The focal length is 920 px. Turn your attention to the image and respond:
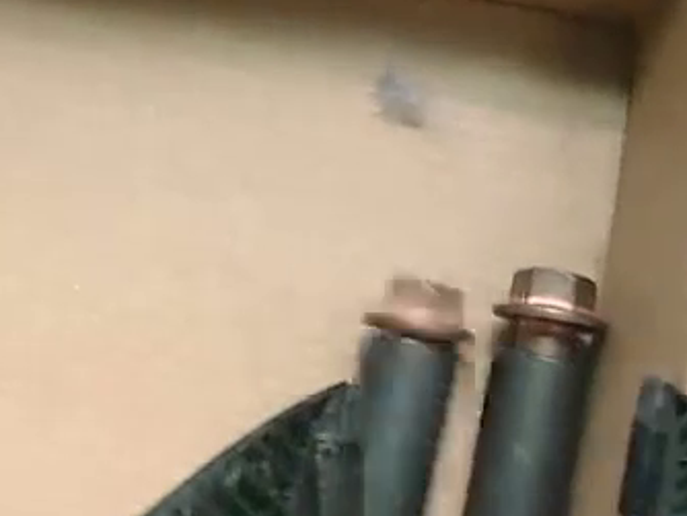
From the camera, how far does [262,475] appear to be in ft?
0.347

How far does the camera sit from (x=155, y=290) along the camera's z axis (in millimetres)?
185

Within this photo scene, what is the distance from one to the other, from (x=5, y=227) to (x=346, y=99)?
71mm

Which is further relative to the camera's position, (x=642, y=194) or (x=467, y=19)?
(x=467, y=19)

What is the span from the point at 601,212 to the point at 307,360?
6.4cm

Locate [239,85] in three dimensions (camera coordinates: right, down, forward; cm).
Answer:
(-2.1, -3.5, 19.0)

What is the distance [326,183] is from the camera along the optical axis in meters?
0.184

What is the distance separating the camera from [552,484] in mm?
156

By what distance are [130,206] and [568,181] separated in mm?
86

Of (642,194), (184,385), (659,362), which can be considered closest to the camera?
(659,362)

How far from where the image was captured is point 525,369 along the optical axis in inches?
6.26

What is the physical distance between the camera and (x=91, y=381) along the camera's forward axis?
183 millimetres

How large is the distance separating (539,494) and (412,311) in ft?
0.124

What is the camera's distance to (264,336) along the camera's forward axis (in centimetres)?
18.1

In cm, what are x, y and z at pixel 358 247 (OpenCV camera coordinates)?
(0.3, -0.2, 18.1)

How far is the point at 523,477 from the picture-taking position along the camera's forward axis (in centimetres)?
15.5

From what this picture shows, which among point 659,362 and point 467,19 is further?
point 467,19

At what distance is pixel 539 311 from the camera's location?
0.156 m

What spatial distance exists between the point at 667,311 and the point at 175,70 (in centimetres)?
11.1

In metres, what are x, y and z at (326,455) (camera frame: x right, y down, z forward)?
(-0.002, 0.024, 0.113)

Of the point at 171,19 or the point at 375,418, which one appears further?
the point at 171,19

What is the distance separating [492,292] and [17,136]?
10.0cm

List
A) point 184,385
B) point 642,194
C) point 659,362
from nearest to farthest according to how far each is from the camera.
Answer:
point 659,362, point 642,194, point 184,385
